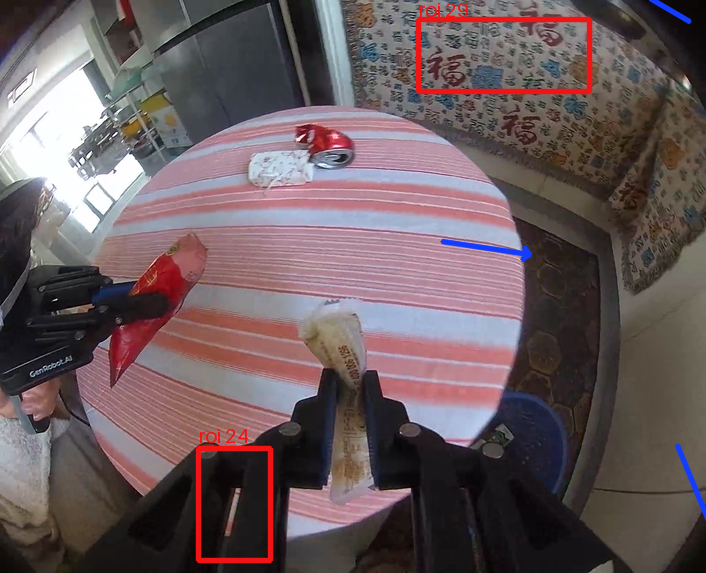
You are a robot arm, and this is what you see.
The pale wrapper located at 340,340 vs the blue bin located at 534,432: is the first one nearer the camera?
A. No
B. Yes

B

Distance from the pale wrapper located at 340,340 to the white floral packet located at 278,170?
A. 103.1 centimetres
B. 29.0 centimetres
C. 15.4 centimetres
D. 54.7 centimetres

B

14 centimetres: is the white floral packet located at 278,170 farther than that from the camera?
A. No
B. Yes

B

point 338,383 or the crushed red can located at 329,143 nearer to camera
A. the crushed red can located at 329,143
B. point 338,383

B

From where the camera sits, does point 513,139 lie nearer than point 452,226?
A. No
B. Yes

A

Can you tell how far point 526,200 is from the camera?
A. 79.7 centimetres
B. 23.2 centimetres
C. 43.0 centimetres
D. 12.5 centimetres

A

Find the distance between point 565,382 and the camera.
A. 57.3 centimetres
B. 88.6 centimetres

A

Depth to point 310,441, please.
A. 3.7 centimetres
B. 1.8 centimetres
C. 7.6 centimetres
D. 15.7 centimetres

C

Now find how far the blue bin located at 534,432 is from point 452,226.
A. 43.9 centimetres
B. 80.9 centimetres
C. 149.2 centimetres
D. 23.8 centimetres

A

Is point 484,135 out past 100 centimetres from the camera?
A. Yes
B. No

B

